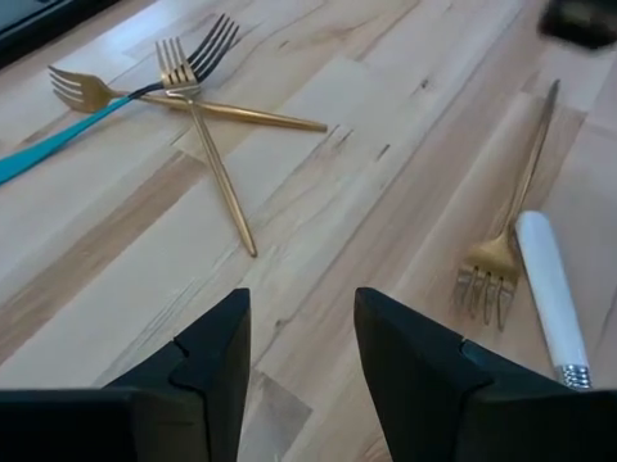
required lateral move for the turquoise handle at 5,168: left
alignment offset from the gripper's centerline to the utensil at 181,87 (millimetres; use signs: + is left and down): [72, -53]
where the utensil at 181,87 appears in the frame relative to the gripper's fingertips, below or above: above
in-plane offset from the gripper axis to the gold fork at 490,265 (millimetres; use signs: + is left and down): [-105, 32]
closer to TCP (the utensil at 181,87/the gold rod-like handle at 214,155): gold rod-like handle
